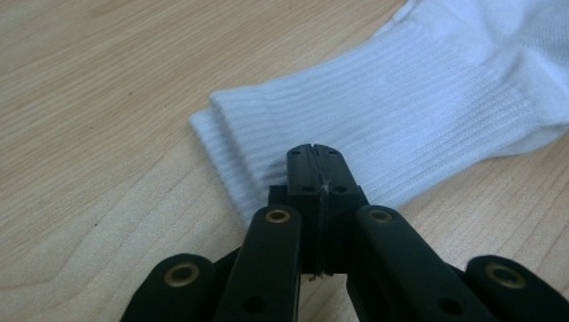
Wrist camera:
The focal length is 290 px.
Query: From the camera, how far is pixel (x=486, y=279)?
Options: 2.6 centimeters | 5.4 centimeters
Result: 5.4 centimeters
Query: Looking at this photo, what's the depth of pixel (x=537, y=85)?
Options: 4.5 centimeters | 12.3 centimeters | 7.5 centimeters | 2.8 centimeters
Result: 12.3 centimeters
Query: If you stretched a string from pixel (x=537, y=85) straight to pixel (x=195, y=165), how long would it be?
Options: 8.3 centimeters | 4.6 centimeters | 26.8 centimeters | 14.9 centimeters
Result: 14.9 centimeters
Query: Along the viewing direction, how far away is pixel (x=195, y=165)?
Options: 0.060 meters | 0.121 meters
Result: 0.121 meters
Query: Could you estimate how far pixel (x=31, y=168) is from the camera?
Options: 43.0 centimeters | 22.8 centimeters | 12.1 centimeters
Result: 12.1 centimeters
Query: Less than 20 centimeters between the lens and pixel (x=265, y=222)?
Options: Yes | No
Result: Yes
